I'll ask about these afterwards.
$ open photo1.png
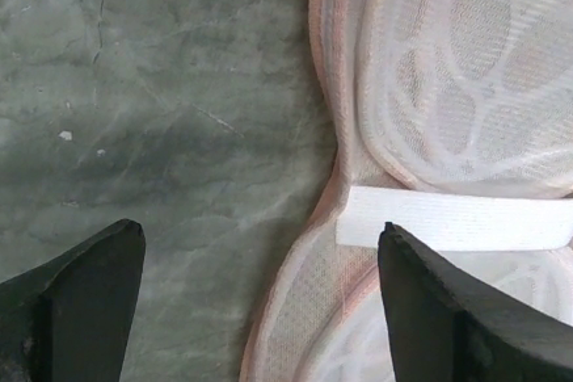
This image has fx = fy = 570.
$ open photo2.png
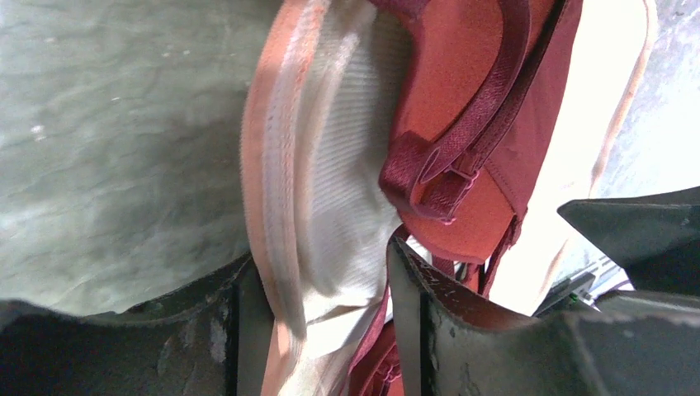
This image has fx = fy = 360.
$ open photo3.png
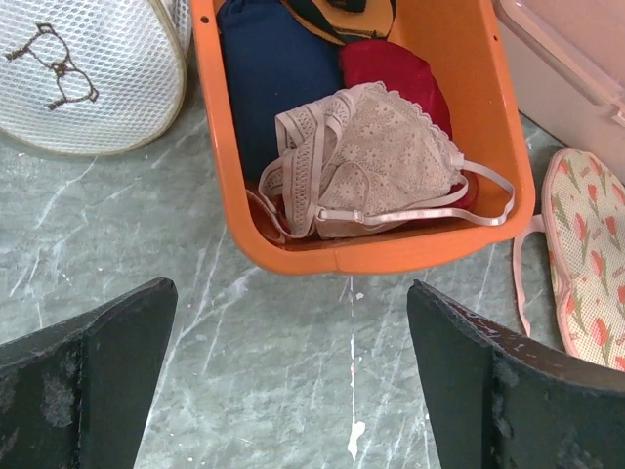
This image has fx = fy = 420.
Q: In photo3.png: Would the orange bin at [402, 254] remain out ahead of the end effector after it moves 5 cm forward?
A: yes
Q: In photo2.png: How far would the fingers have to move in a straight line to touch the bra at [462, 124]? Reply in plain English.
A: 6.8 cm.
